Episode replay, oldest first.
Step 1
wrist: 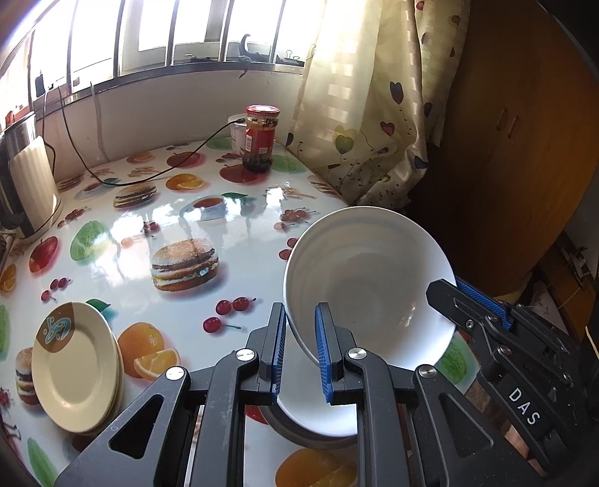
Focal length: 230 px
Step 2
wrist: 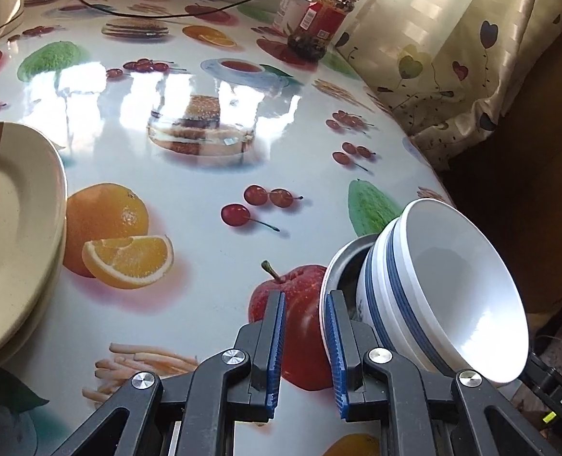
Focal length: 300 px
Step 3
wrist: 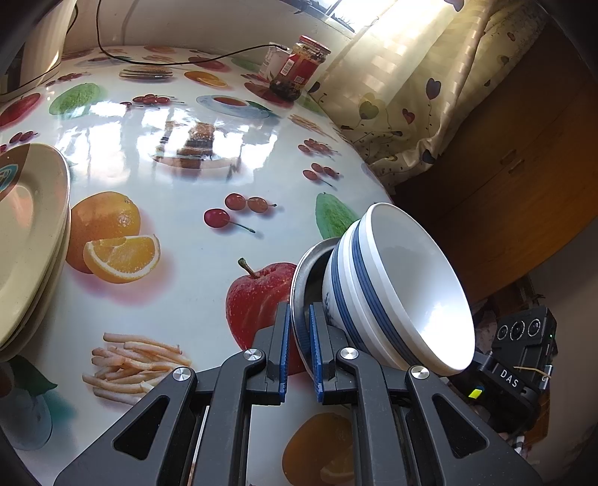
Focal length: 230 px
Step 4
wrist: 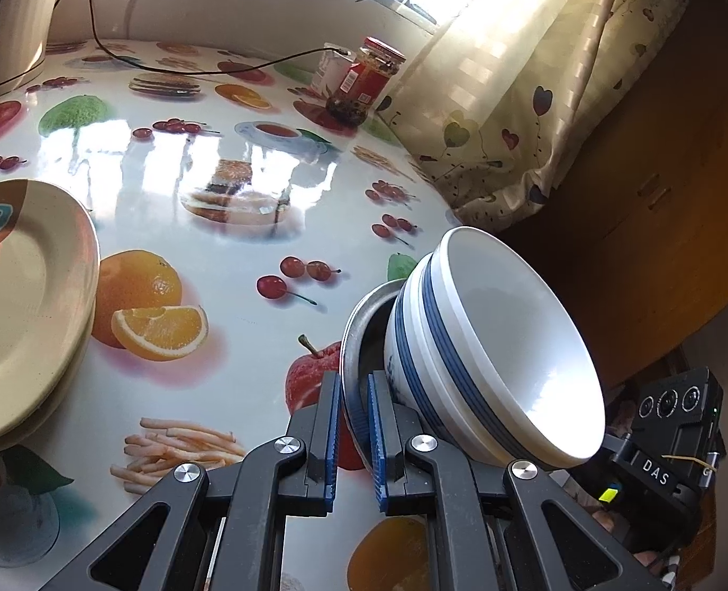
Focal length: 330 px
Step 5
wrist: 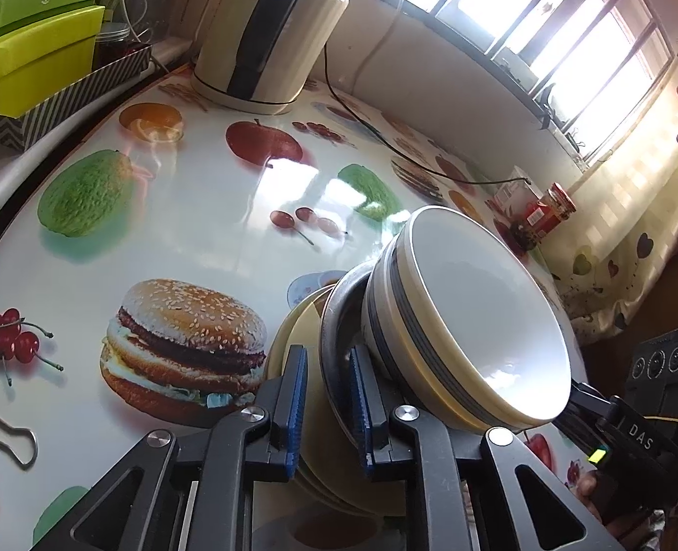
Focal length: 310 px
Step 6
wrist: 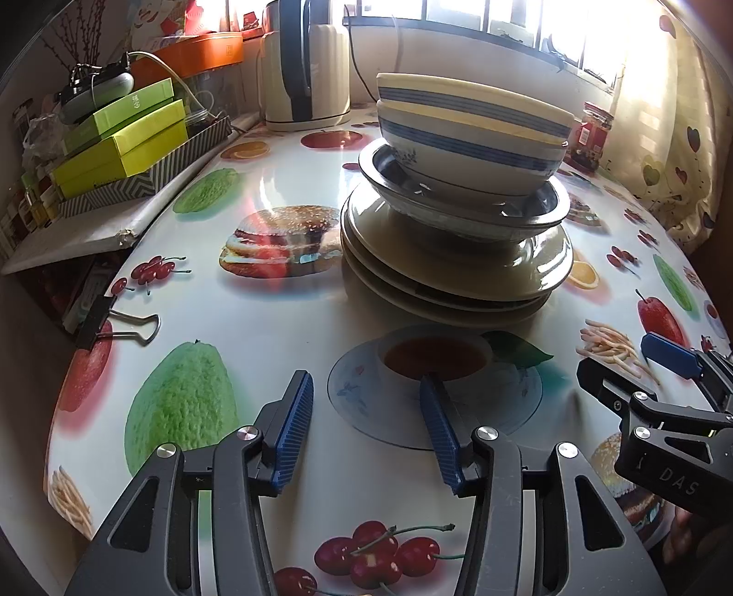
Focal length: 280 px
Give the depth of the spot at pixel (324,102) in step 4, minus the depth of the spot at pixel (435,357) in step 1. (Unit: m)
0.347 m

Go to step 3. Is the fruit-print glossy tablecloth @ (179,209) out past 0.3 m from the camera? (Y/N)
N

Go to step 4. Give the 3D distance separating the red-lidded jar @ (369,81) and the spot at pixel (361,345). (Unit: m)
around 0.406 m

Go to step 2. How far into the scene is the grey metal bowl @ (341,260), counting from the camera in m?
around 0.165 m

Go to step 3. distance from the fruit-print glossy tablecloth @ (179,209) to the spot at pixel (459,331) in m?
around 0.219 m

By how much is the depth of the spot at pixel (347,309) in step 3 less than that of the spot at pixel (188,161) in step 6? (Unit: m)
0.218 m

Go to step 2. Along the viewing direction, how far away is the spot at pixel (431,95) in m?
around 0.534 m

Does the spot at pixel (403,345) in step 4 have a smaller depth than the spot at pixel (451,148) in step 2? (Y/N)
Y

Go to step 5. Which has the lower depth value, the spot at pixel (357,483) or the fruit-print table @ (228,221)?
the spot at pixel (357,483)

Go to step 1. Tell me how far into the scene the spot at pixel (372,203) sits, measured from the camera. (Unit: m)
around 0.599 m

